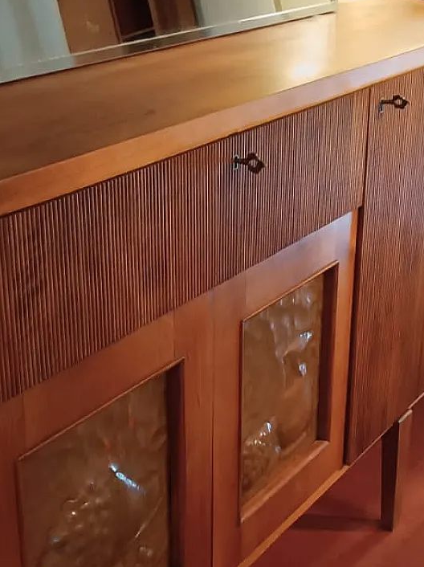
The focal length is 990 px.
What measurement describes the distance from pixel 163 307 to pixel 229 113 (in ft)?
0.69

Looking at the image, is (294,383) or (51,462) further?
(294,383)

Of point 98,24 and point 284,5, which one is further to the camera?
point 284,5

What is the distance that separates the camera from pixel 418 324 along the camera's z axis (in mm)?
1655

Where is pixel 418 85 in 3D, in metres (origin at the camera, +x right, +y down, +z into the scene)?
(0.30, -0.29, 1.48)

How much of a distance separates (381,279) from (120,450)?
1.97 ft

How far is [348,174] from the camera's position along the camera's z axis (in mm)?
1312

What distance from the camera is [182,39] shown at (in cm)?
149

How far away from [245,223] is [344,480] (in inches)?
41.5

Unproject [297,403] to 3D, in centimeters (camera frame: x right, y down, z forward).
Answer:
(12, 17, 139)

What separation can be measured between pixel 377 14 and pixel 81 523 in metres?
1.22

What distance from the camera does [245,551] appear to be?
1.29m

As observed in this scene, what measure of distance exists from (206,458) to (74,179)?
44cm

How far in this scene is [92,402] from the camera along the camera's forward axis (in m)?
0.94

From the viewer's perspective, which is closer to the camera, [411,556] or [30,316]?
[30,316]

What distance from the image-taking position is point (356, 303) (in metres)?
1.44

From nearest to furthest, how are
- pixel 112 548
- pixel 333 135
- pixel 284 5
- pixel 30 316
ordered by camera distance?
pixel 30 316 < pixel 112 548 < pixel 333 135 < pixel 284 5

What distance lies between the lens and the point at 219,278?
1080 mm

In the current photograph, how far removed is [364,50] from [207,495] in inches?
25.8

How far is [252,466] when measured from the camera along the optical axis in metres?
1.30

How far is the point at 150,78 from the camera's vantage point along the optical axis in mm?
1203

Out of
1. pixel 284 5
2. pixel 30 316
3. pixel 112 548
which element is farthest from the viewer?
pixel 284 5

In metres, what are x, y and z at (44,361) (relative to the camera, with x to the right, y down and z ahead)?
(-0.15, 0.07, 0.85)
